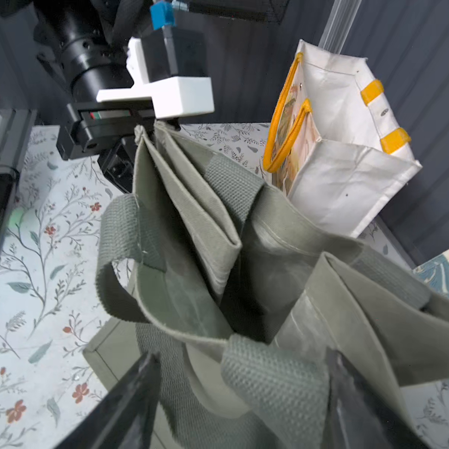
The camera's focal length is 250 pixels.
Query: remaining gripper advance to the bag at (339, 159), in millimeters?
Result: Looks like 270mm.
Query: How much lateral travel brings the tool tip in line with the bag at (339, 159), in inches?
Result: My estimate is 4.8in right.
